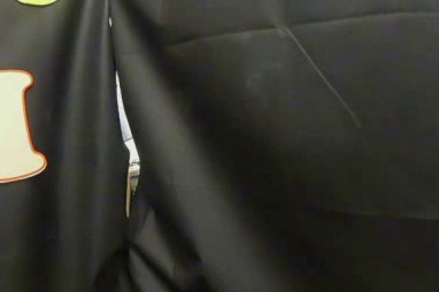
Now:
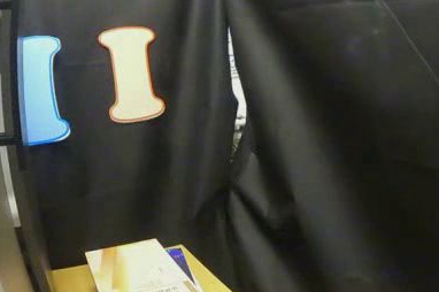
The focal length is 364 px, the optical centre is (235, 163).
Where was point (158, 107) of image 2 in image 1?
[38, 163]
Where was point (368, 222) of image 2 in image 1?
[286, 276]
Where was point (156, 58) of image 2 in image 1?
[35, 105]
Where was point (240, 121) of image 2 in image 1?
[133, 173]
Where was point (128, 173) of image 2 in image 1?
[10, 240]
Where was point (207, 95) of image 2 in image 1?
[94, 147]
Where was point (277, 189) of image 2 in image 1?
[180, 247]
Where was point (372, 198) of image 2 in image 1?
[288, 250]
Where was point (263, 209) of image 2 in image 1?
[168, 269]
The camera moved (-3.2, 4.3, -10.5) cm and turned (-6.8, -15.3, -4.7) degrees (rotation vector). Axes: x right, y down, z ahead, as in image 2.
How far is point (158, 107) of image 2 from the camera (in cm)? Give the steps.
Match in image 1: (38, 163)
Lens distortion: too large to triangulate
Depth by eye ~ 105.0 cm
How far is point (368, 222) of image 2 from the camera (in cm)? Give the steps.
Match in image 1: (286, 276)
Lens distortion: too large to triangulate
Depth by eye ~ 82.0 cm
